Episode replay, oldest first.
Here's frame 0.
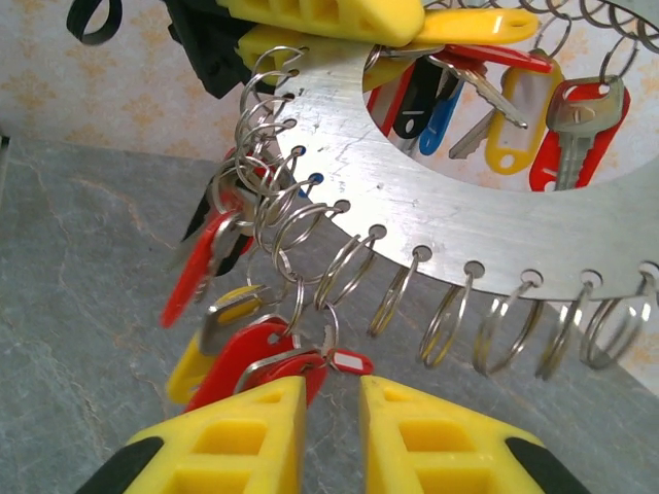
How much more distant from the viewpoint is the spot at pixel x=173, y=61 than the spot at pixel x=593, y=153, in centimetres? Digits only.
45.1
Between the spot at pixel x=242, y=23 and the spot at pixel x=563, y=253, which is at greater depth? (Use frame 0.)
spot at pixel x=242, y=23
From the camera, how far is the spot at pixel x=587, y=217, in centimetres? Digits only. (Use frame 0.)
8.7
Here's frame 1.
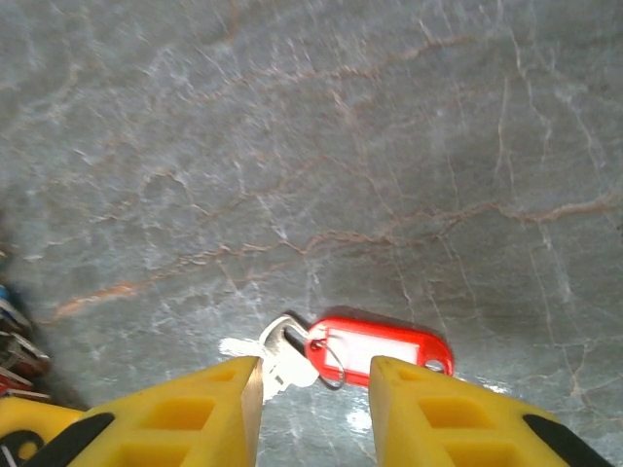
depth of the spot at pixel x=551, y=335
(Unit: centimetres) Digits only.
11.1
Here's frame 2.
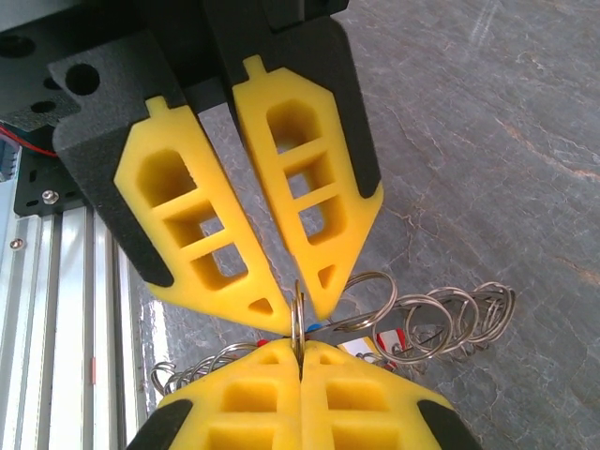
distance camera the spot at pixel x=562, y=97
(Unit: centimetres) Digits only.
40.8
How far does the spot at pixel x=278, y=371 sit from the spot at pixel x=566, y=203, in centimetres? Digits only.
36.1
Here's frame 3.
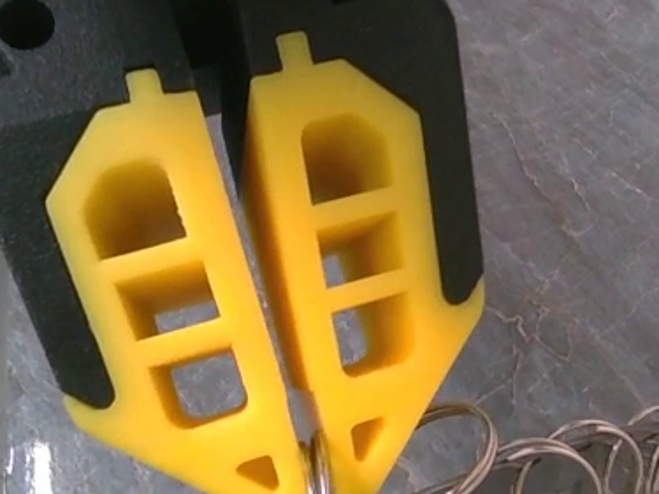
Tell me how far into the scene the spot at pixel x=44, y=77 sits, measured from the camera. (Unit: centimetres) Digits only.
7.9
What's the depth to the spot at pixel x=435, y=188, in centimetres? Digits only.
9.0
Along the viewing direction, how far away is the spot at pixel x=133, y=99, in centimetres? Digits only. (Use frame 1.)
15.3
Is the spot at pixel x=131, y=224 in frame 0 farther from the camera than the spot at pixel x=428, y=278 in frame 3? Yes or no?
yes
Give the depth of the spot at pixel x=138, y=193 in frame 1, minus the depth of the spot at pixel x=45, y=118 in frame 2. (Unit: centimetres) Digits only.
6.6
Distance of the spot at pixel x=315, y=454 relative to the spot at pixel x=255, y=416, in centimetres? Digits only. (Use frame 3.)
1.1
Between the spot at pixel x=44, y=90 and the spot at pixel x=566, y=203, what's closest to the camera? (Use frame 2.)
spot at pixel x=44, y=90
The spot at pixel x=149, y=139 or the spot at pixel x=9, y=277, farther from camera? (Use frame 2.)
spot at pixel x=9, y=277
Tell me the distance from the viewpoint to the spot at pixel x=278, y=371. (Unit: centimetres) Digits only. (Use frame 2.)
7.4
